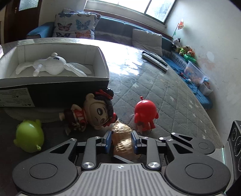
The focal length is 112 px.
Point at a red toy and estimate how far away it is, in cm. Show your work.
Pixel: (145, 114)
Edge pixels: (146, 99), (146, 130)
Apparent span = 130 - 99 = 31 px
Real span ≈ 6.6 cm
Distance = focal length × real span / apparent span = 112 × 6.6 / 31 = 23.8 cm
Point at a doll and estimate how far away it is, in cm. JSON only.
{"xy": [93, 111], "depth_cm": 16.7}
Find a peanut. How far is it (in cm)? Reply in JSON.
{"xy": [123, 143], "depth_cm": 15.1}
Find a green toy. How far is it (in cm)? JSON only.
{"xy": [29, 135], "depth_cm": 10.8}
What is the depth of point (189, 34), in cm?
167.5
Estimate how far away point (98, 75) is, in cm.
26.8
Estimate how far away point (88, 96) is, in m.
0.170
